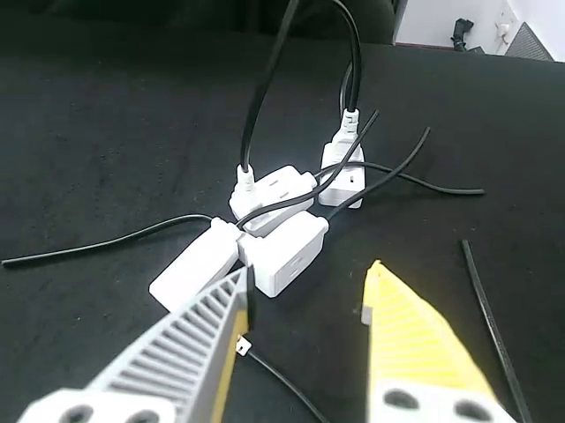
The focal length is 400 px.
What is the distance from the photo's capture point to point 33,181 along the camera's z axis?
0.274m

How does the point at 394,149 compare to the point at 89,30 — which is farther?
the point at 89,30

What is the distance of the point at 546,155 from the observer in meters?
0.320

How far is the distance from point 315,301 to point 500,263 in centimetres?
12.4

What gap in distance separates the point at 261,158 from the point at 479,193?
15.9cm

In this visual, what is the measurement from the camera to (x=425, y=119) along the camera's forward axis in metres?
0.338

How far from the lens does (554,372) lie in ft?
0.702

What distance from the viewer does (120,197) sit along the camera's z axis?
0.269 m

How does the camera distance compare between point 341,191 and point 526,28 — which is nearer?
point 341,191

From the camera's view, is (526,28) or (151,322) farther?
(526,28)

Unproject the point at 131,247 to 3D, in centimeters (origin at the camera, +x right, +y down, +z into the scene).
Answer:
(-8.7, 2.5, 24.6)

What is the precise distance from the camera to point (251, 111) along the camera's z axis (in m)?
0.181

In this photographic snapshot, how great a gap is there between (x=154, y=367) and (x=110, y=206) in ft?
0.659

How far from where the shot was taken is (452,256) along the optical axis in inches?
10.06

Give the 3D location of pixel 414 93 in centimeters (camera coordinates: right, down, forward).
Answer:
(12.6, -10.1, 36.0)

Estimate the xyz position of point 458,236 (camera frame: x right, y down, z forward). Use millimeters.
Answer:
(122, 20, 265)

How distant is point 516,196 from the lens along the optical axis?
0.291m

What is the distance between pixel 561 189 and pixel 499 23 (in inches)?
43.23

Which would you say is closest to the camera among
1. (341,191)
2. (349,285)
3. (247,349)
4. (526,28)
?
(247,349)

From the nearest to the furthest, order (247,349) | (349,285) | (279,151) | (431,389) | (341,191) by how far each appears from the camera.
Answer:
(431,389), (247,349), (349,285), (341,191), (279,151)

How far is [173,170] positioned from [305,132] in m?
0.108

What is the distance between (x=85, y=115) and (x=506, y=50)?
118.0 cm

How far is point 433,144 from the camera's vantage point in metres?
0.319
